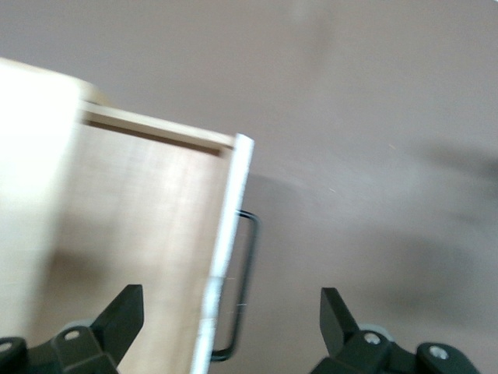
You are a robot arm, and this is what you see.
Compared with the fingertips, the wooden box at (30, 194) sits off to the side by 16.9 cm left.
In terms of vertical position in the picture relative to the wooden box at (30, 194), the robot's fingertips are further down.
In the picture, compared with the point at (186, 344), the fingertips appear higher.
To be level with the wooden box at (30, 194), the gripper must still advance 8.3 cm.
